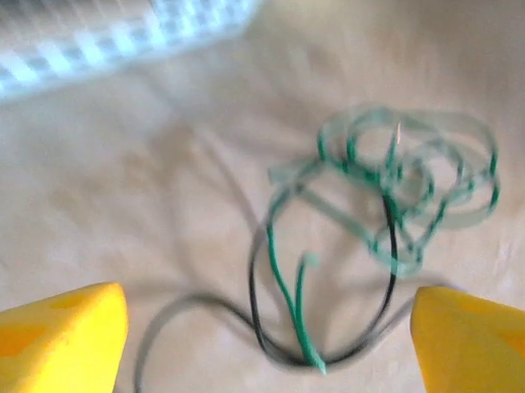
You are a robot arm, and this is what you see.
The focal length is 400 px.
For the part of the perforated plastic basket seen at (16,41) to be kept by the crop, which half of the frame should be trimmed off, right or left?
right

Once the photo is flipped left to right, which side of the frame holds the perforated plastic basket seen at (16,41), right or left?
right

